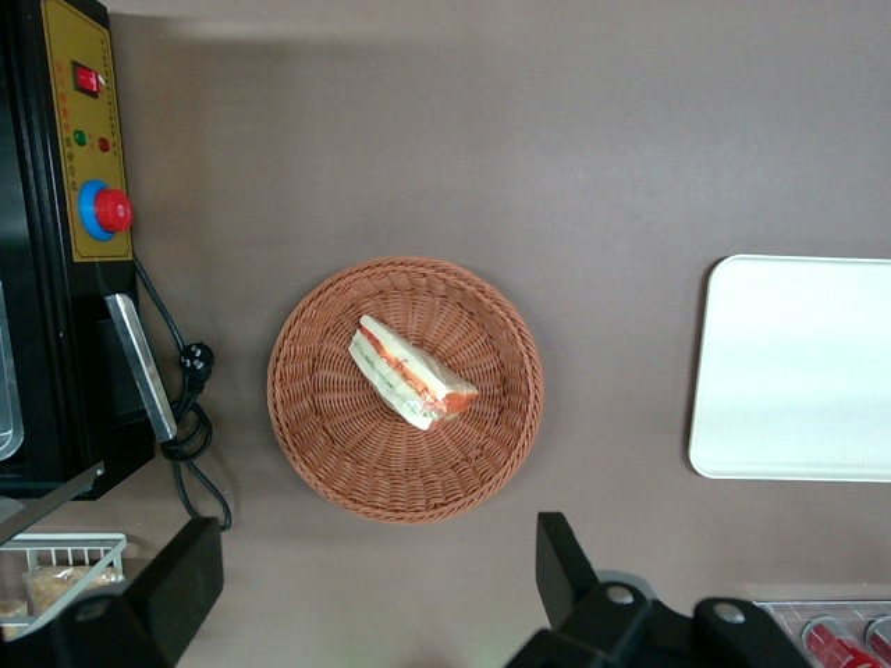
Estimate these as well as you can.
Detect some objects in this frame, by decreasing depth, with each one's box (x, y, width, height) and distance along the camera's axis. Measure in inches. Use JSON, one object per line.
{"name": "white plastic basket", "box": [0, 533, 127, 100], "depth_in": 25.5}
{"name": "packaged bread", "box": [25, 565, 99, 50], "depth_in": 25.0}
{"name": "white rectangular tray", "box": [689, 255, 202, 227], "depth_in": 24.8}
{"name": "round wicker basket", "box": [267, 257, 276, 266], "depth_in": 24.5}
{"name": "black power cord", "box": [134, 255, 98, 277], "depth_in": 23.4}
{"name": "packaged bread", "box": [349, 315, 130, 115], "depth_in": 20.0}
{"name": "black machine", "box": [0, 0, 155, 498], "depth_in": 19.1}

